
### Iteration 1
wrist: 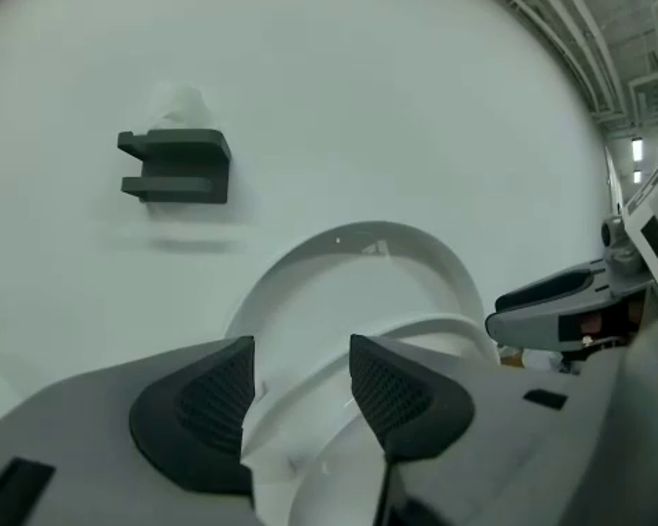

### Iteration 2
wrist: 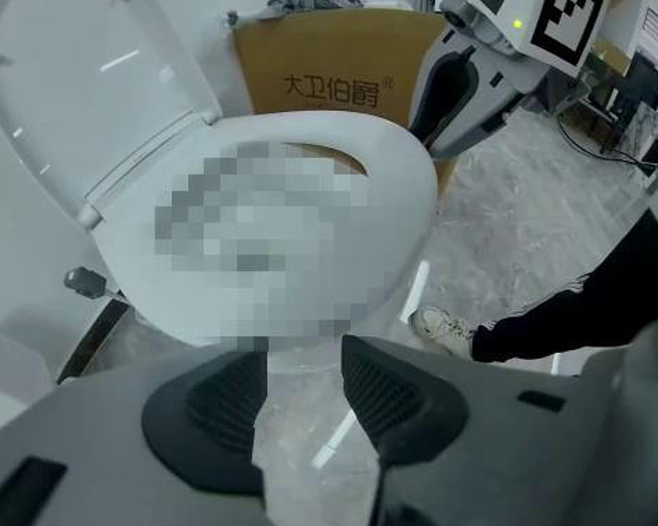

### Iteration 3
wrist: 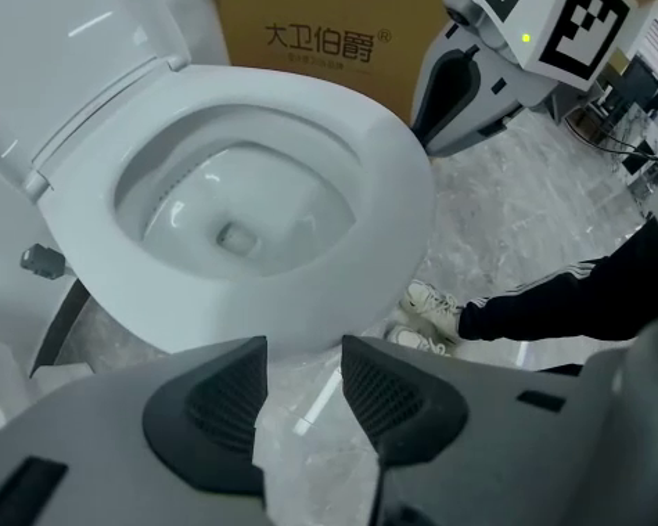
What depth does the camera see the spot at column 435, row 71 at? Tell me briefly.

I'd say 5.0 in.

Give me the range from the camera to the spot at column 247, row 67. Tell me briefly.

Roughly 20.3 in.

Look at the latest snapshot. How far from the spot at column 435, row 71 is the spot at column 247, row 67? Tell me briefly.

I'd say 29.9 in.

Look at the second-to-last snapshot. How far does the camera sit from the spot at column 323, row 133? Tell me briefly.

The camera is 7.4 in from the spot at column 323, row 133.

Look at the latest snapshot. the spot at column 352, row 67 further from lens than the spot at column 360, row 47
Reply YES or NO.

YES

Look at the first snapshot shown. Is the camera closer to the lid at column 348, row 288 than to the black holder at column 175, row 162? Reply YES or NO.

YES

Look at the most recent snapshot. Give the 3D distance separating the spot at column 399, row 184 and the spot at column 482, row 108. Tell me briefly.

They're about 3.3 in apart.

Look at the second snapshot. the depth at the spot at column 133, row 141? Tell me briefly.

Looks like 10.5 in.

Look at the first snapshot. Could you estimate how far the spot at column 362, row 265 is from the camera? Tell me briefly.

9.3 in or so.

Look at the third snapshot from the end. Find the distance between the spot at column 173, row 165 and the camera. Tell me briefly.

Somewhere near 11.1 in.

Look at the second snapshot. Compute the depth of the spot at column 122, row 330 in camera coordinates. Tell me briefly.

It's about 23.8 in away.

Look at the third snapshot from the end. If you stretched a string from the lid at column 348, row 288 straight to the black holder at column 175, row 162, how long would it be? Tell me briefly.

Somewhere around 14.0 in.

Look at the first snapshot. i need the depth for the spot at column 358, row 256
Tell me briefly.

It's 9.2 in away.

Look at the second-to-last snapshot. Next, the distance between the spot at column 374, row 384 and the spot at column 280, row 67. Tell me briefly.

It comes to 32.3 in.

